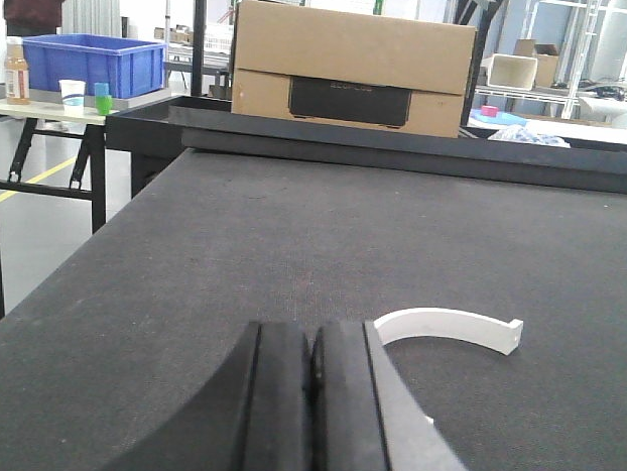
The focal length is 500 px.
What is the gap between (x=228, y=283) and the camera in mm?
476

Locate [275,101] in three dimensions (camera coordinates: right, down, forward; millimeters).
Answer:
(-74, -260, 951)

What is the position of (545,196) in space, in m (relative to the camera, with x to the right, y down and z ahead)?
(0.422, -0.072, 0.917)

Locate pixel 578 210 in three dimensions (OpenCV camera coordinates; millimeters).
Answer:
(446, -43, 855)

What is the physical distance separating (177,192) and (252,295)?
0.33m

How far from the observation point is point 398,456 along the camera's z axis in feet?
0.24

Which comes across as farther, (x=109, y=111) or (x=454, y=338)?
(x=109, y=111)

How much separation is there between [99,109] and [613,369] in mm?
1326

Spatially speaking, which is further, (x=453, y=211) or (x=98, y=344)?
(x=453, y=211)

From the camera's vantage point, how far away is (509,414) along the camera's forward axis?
0.35 m

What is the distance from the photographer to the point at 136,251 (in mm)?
521

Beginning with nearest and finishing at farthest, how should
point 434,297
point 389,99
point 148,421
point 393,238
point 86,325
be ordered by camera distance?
point 148,421
point 86,325
point 434,297
point 393,238
point 389,99

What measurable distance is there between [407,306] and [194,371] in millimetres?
213

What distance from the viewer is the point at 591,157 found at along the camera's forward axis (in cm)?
98.3

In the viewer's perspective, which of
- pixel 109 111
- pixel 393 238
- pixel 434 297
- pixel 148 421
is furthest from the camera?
pixel 109 111

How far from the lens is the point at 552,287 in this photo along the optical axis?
55.1 centimetres

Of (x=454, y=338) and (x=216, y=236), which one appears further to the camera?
(x=216, y=236)

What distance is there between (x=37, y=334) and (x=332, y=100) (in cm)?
71.5

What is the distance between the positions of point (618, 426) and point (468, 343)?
115 millimetres

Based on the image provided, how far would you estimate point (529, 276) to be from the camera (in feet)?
1.88

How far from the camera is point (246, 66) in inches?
36.65

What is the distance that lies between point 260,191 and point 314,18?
37.7cm

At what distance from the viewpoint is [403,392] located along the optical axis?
8.8 centimetres
